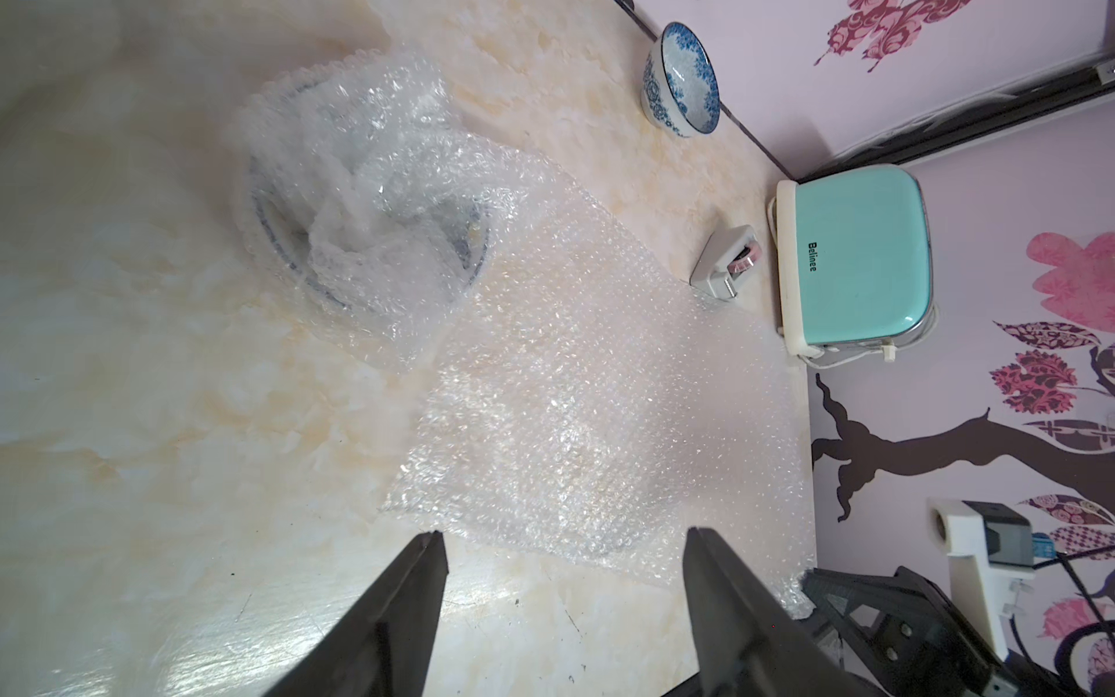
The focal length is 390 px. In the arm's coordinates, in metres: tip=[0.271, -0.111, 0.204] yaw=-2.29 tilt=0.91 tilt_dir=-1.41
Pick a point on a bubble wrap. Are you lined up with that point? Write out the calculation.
Bubble wrap: at (605, 427)
Going straight down, the gripper lands at: (367, 477)
Offset right in the picture ≈ 0.204 m
Offset up in the picture ≈ 0.025 m
Picture right, in the arm's axes = (cos(yaw), sin(yaw)) = (cos(-2.29), sin(-2.29)) = (-0.659, -0.752)
Picture up, in the arm's axes = (-sin(yaw), cos(yaw)) = (0.752, -0.659)
Move = offset right × picture right + offset up × picture up = 0.204 × (-0.659, -0.752) + 0.025 × (0.752, -0.659) = (-0.116, -0.170) m
Target = tip + move = (0.271, -0.111) + (-0.116, -0.170) = (0.155, -0.281) m
Length of the move = √((-0.116)² + (-0.170)²) = 0.206 m
Lined up (within 0.02 m)? 0.206 ≥ 0.02, so no
